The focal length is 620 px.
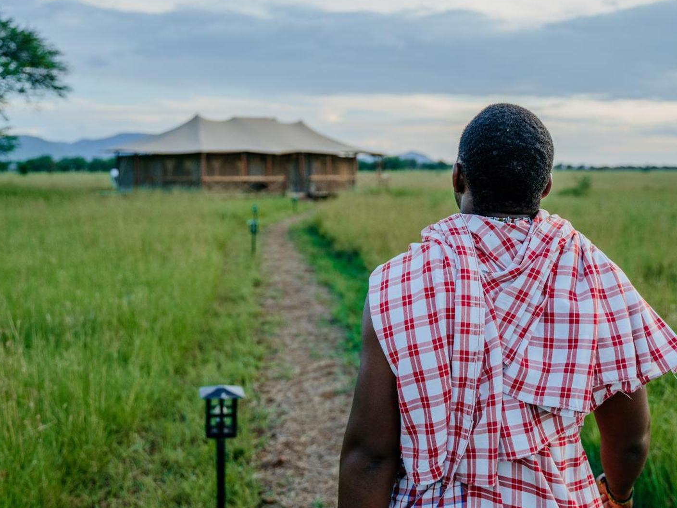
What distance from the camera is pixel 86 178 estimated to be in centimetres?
5031

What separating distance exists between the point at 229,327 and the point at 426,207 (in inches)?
455

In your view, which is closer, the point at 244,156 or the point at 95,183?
the point at 244,156

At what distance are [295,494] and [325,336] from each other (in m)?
2.99

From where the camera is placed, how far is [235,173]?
93.1ft

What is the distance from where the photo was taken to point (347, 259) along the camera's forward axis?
35.2 feet

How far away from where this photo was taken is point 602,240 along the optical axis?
9.79 meters

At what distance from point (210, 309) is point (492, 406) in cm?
607

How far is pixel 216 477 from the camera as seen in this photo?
11.5 feet

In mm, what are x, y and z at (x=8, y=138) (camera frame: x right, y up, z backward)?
(-12736, 4467, -24664)

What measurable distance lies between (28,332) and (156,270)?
8.53ft

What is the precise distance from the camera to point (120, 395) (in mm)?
4193

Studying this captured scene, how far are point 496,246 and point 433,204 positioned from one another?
17184 millimetres

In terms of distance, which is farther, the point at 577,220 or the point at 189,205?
the point at 189,205

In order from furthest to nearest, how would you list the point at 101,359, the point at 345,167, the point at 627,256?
the point at 345,167, the point at 627,256, the point at 101,359

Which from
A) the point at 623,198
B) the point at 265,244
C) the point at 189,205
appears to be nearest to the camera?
the point at 265,244

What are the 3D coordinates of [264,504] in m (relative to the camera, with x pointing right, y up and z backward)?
(-0.41, -1.40, -3.48)

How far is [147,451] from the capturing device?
389 centimetres

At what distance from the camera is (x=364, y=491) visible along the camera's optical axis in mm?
1330

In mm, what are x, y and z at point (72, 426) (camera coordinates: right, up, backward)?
(-1522, -990, -3632)

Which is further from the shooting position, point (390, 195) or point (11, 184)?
point (11, 184)

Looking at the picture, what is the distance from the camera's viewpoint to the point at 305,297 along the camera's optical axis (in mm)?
8298

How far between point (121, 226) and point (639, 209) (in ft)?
42.2
